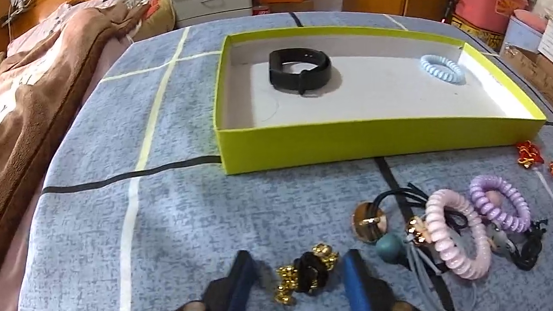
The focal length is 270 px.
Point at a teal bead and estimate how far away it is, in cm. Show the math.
Pixel: (388, 247)
Edges: (382, 259), (398, 236)
Size in pixels = √((398 - 382)² + (259 - 236)²) = 28 px
Physical size ≈ 1.3 cm
Distance = focal length · physical size / size in pixels = 270 · 1.3 / 28 = 12.5 cm
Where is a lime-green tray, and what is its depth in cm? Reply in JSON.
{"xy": [379, 106], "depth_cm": 19.3}
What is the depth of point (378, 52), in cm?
24.5
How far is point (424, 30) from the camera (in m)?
0.324
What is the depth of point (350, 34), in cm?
23.1
